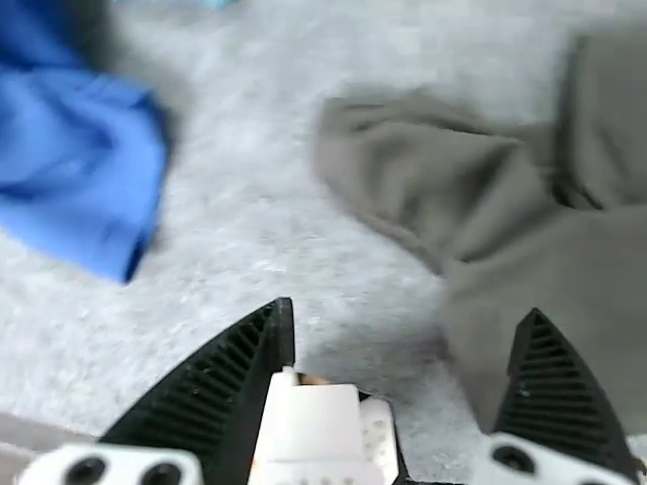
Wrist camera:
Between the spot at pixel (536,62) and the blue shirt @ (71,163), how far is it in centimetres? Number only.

19.3

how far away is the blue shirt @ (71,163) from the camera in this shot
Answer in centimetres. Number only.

18.6

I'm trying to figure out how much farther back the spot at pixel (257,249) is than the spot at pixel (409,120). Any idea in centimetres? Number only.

3.4

